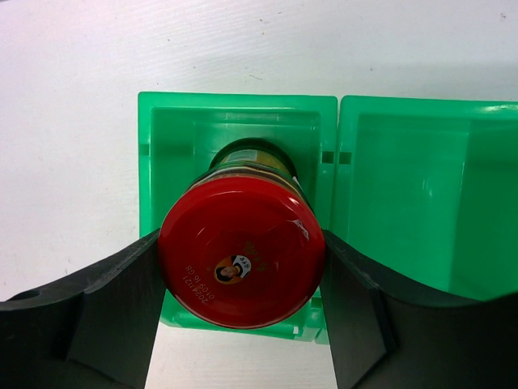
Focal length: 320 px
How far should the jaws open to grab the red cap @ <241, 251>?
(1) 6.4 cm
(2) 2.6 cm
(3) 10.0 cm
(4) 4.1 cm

(1) 6.4 cm

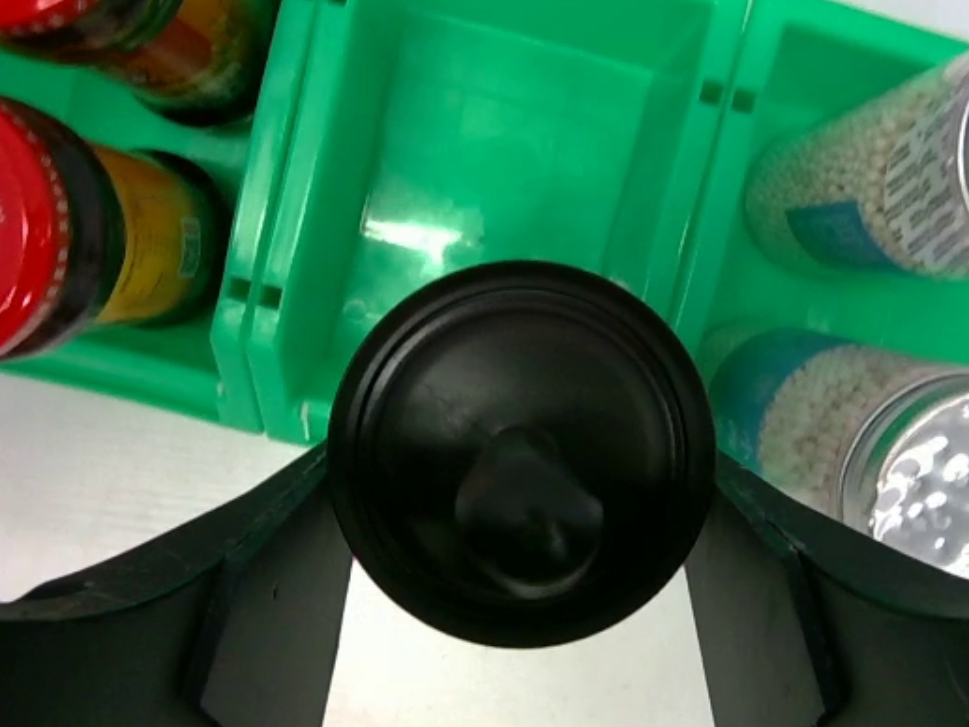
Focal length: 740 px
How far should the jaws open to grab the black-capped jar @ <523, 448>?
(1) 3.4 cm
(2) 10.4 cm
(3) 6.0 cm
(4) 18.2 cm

(3) 6.0 cm

